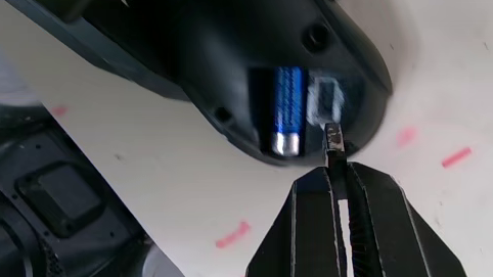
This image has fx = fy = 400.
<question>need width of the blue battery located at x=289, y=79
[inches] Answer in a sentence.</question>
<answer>The estimated width of the blue battery located at x=289, y=79 is 0.4 inches.</answer>
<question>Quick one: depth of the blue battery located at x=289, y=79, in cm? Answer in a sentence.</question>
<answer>The estimated depth of the blue battery located at x=289, y=79 from the camera is 13.3 centimeters.</answer>
